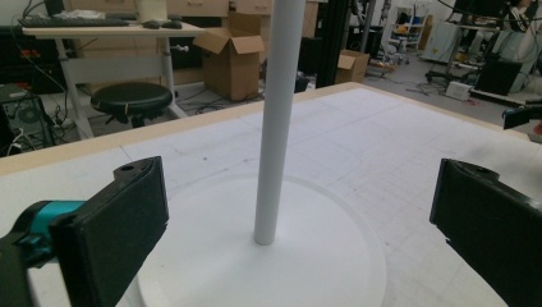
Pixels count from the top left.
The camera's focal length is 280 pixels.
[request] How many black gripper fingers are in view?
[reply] Two
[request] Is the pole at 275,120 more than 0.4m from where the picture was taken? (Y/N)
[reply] N
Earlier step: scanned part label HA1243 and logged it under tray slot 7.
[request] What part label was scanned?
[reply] HA1243
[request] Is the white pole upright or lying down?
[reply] Upright
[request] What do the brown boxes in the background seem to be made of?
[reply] Cardboard
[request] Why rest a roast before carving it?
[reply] Resting lets the juices settle back into the meat so less runs out when it is cut.
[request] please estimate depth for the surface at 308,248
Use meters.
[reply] 0.24m or so.
